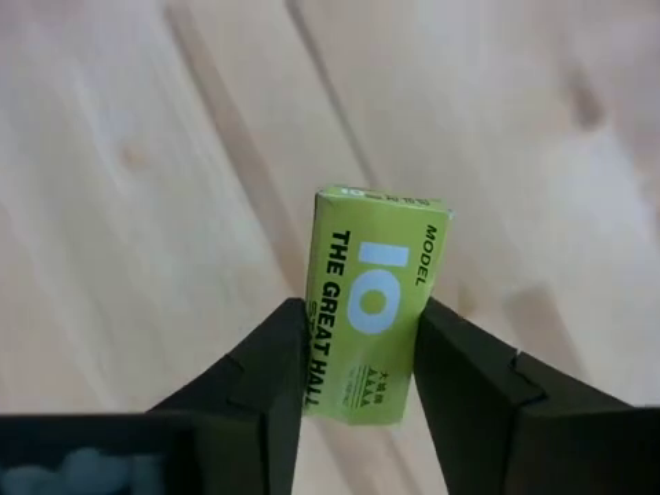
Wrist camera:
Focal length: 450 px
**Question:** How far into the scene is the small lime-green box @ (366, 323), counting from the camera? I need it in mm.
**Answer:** 95 millimetres.

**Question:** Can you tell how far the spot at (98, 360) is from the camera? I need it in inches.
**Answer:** 6.6 inches.

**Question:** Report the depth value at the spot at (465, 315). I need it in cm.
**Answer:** 16.5 centimetres.

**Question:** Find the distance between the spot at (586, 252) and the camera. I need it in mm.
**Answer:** 163 millimetres.

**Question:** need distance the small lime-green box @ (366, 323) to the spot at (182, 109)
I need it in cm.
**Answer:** 11.6 centimetres.

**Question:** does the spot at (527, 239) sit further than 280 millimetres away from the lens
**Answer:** No.

